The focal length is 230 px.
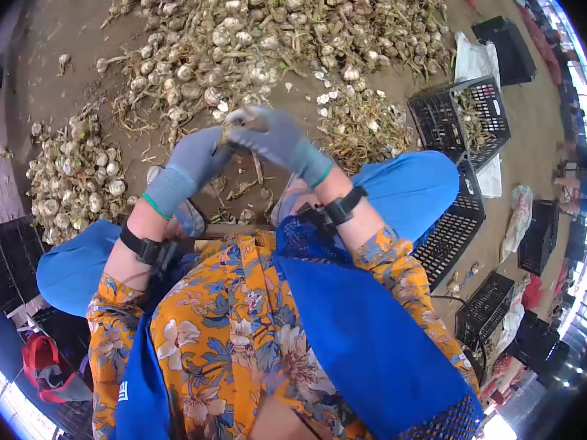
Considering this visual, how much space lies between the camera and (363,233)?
1.061 feet

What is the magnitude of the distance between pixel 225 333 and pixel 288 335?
2.23 inches

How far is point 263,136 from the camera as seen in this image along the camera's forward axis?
0.935 ft

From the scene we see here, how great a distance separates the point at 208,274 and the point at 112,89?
2.491 ft

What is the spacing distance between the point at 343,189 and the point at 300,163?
0.07 meters

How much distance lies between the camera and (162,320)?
0.17 meters

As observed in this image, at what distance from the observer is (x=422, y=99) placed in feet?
2.07

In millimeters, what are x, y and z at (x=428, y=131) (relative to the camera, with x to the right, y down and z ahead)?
(513, -326, 692)

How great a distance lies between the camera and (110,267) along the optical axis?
9.12 inches

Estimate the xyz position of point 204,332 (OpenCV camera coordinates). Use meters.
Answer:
(-0.076, 0.099, 0.167)

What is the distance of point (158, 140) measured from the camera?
1.876 feet

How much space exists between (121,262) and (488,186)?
1.36 metres

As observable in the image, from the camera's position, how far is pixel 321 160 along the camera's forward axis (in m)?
0.31

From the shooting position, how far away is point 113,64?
17.47 inches

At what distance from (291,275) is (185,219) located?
0.46 meters

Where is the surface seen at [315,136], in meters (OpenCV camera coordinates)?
(0.070, -0.256, 0.664)

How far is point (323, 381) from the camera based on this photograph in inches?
5.65
